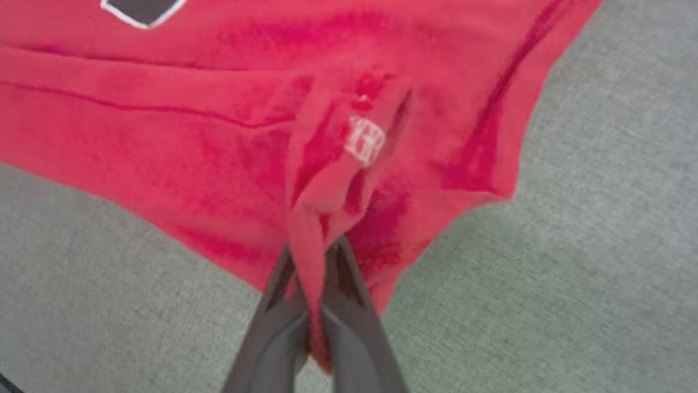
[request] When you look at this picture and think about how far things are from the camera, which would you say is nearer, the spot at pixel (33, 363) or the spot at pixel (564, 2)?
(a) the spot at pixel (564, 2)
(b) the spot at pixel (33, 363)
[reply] (a) the spot at pixel (564, 2)
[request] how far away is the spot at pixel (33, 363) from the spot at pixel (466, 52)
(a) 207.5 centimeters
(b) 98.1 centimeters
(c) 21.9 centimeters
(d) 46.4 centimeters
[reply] (c) 21.9 centimeters
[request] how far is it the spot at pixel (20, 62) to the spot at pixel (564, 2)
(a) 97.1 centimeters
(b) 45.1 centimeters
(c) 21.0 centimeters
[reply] (c) 21.0 centimeters
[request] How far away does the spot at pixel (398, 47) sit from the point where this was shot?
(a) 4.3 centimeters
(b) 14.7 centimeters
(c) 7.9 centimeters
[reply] (b) 14.7 centimeters
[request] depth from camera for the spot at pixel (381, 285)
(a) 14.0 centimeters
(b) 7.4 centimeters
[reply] (a) 14.0 centimeters
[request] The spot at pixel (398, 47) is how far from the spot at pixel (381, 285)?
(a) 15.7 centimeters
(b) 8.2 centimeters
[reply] (b) 8.2 centimeters
